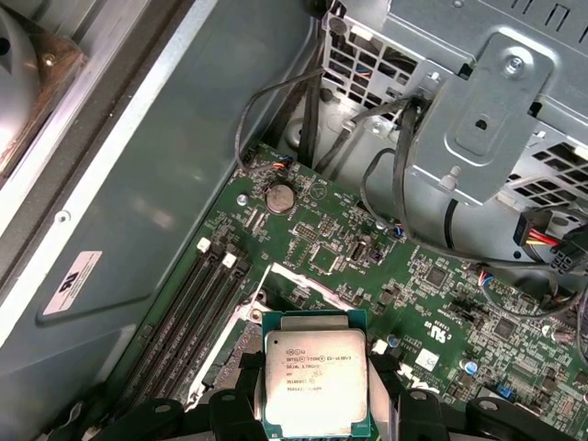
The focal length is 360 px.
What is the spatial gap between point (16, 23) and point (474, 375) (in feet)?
1.409

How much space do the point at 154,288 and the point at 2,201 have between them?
0.155 m

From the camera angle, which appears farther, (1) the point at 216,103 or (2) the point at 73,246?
(1) the point at 216,103

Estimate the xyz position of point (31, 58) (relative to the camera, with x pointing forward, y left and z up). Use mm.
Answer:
(283, 207, 132)

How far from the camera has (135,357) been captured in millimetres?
256

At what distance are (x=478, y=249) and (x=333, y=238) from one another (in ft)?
0.359

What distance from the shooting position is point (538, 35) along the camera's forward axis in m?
0.182

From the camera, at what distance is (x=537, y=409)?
24.5 centimetres

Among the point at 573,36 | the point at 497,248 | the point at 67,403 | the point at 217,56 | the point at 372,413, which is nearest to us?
the point at 372,413

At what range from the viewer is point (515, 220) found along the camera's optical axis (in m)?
0.271

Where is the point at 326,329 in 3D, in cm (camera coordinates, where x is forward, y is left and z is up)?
(15.7, -1.4, -4.5)

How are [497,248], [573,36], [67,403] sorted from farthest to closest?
[497,248]
[67,403]
[573,36]

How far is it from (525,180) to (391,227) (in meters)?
0.093

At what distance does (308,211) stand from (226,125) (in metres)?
0.084

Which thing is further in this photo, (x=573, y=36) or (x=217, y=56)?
(x=573, y=36)

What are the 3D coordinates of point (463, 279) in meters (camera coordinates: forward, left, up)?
(0.254, -0.119, -0.038)

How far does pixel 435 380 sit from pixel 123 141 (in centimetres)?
24.2

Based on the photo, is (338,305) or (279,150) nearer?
(338,305)

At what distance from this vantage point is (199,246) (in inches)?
9.64

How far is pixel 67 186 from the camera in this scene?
0.115m

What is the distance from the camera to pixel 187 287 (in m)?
0.257

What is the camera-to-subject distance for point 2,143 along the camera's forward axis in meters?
0.281

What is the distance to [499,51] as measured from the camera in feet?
0.597
